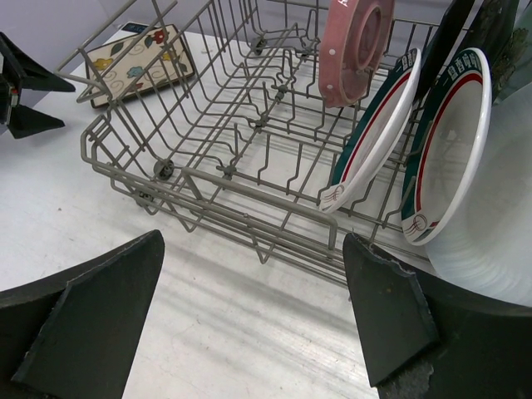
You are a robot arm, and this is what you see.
Operator: Is the pink dotted plate near (357,28) within 10 cm of the gripper fingertips along a straight line? Write 1 for yes and 0 for no.
Robot: 0
Operator: On the screen, to get to the pink dotted plate near (357,28), which vertical direction does the rack near (229,150) need to take?
Robot: up
Operator: Toward the pink dotted plate near (357,28): must the rack near (229,150) shift left or right in the frame?
Robot: right
Operator: Would a 20 cm forward shift leave the gripper's fingertips beyond the rack near (229,150)? Write 1 for yes and 0 for no.
Robot: 0
